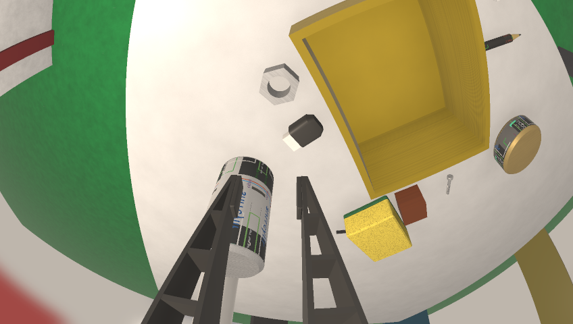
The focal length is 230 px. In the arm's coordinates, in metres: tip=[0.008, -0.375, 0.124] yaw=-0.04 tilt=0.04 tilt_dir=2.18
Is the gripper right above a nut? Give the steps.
Nut: at (276, 94)
Going straight down, the gripper lands at: (280, 103)
Gap right in the image ~ -0.003 m
Gap up in the image ~ 0.007 m
Image right, in the arm's axes = (cos(yaw), sin(yaw)) = (cos(-0.04), sin(-0.04)) = (0.999, -0.040)
Image up, in the arm's axes = (-sin(yaw), cos(yaw)) = (0.040, 0.999)
Move = gap right * image right + gap up * image up = -0.003 * (0.999, -0.040) + 0.007 * (0.040, 0.999) = (-0.003, 0.007) m
New position = tip + move = (0.008, -0.375) + (-0.003, 0.007) = (0.005, -0.368) m
Distance to move = sqrt((-0.003)**2 + 0.007**2) = 0.008 m
Lined up (within 0.02 m)? 0.008 < 0.02, so yes
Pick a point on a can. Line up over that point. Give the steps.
Can: at (249, 215)
Going straight down, the gripper lands at: (280, 103)
Gap right in the image ~ -0.024 m
Gap up in the image ~ -0.076 m
Image right, in the arm's axes = (cos(yaw), sin(yaw)) = (cos(-0.04), sin(-0.04)) = (0.999, -0.040)
Image up, in the arm's axes = (-sin(yaw), cos(yaw)) = (0.040, 0.999)
Move = gap right * image right + gap up * image up = -0.024 * (0.999, -0.040) + (-0.076) * (0.040, 0.999) = (-0.027, -0.075) m
New position = tip + move = (0.008, -0.375) + (-0.027, -0.075) = (-0.019, -0.450) m
Distance to move = sqrt((-0.027)**2 + (-0.075)**2) = 0.080 m
Lined up to begin with (within 0.02 m)? 0.080 >= 0.02, so no
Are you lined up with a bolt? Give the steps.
Bolt: at (449, 183)
Going straight down, the gripper lands at: (280, 103)
Gap right in the image ~ 0.238 m
Gap up in the image ~ -0.106 m
Image right, in the arm's axes = (cos(yaw), sin(yaw)) = (cos(-0.04), sin(-0.04)) = (0.999, -0.040)
Image up, in the arm's axes = (-sin(yaw), cos(yaw)) = (0.040, 0.999)
Move = gap right * image right + gap up * image up = 0.238 * (0.999, -0.040) + (-0.106) * (0.040, 0.999) = (0.234, -0.115) m
New position = tip + move = (0.008, -0.375) + (0.234, -0.115) = (0.242, -0.490) m
Distance to move = sqrt(0.234**2 + (-0.115)**2) = 0.261 m
Lined up (within 0.02 m)? 0.261 >= 0.02, so no
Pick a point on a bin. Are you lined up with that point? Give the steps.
Bin: at (401, 84)
Going straight down, the gripper lands at: (280, 103)
Gap right in the image ~ 0.117 m
Gap up in the image ~ 0.023 m
Image right, in the arm's axes = (cos(yaw), sin(yaw)) = (cos(-0.04), sin(-0.04)) = (0.999, -0.040)
Image up, in the arm's axes = (-sin(yaw), cos(yaw)) = (0.040, 0.999)
Move = gap right * image right + gap up * image up = 0.117 * (0.999, -0.040) + 0.023 * (0.040, 0.999) = (0.118, 0.018) m
New position = tip + move = (0.008, -0.375) + (0.118, 0.018) = (0.126, -0.357) m
Distance to move = sqrt(0.118**2 + 0.018**2) = 0.119 m
Lined up (within 0.02 m)? 0.119 >= 0.02, so no
